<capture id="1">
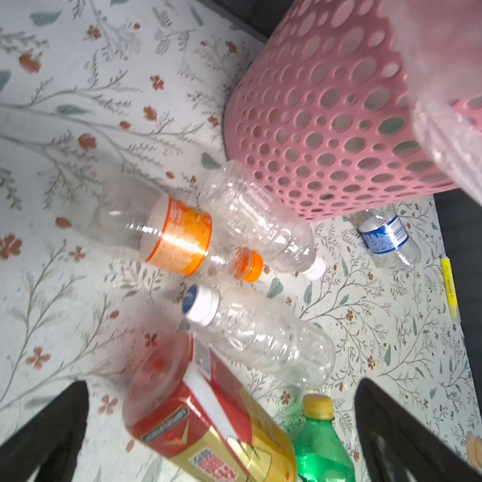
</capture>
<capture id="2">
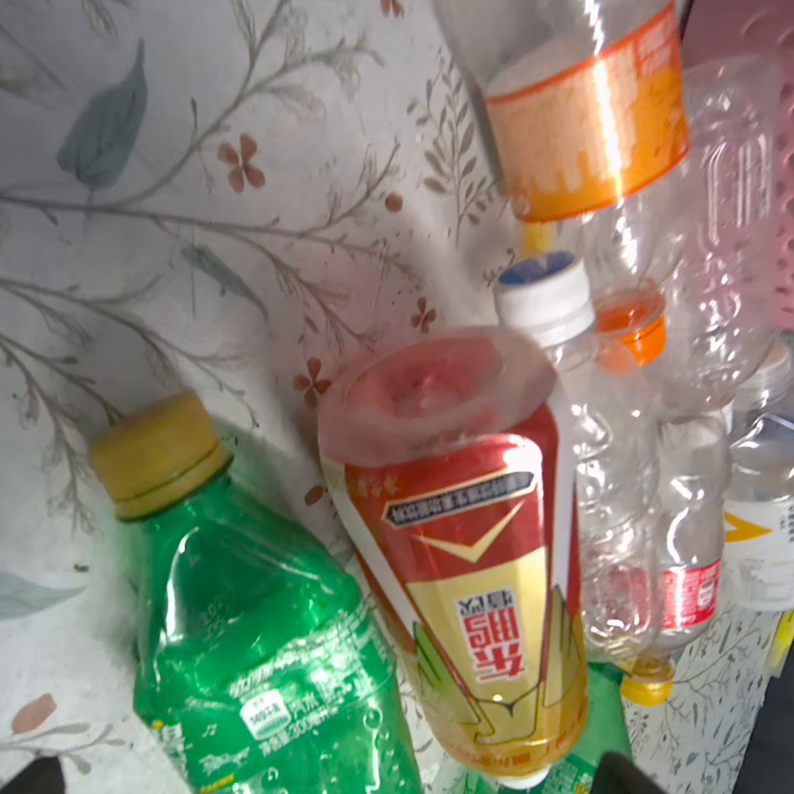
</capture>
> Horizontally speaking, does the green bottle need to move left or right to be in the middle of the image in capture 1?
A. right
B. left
B
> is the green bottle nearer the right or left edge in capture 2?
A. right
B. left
B
